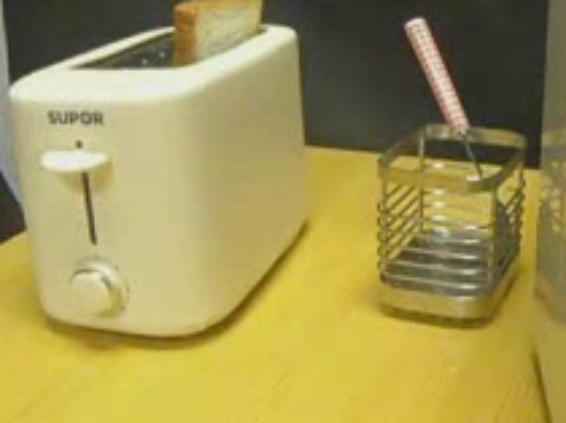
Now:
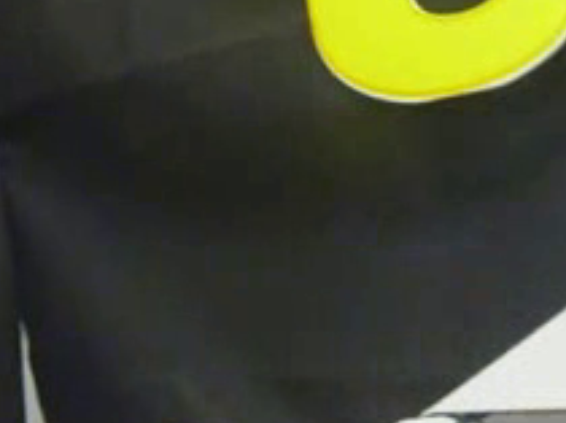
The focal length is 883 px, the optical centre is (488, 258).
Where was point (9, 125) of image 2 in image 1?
out of view
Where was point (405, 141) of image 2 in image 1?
out of view
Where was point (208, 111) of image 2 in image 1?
out of view
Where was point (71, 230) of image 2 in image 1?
out of view
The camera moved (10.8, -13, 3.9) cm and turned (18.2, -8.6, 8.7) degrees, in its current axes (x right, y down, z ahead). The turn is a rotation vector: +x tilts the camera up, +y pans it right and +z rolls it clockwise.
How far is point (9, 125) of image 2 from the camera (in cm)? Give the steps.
Same point in image 1: out of view, so can't triangulate
Depth ~ 91.4 cm
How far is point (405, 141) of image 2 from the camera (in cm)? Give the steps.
Same point in image 1: out of view, so can't triangulate
Depth ~ 76.5 cm
